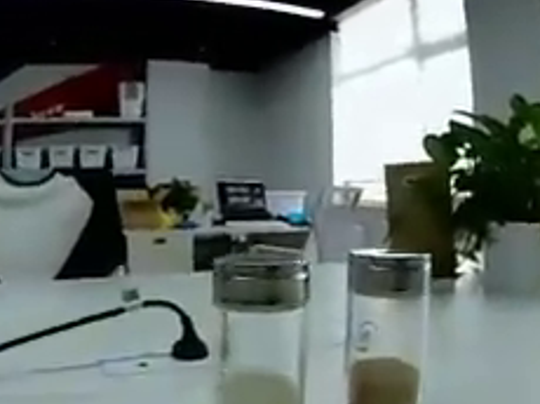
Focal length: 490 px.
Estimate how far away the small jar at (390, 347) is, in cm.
31.4
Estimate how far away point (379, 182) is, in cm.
378.6
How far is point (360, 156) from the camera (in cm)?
399.2
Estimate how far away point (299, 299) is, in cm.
26.5
